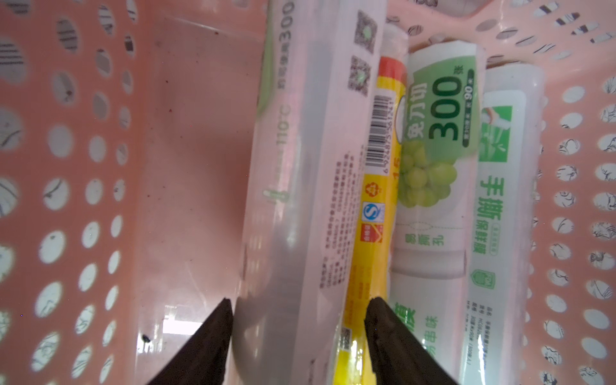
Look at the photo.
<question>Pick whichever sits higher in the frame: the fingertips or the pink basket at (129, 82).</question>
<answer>The pink basket at (129, 82)</answer>
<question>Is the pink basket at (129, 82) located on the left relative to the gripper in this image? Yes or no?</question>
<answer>Yes</answer>
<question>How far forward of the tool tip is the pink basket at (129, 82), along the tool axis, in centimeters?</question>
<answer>4.1</answer>
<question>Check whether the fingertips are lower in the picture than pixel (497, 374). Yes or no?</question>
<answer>No</answer>
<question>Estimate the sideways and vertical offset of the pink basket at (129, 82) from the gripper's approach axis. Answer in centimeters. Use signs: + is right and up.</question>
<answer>(-7.7, 8.5)</answer>
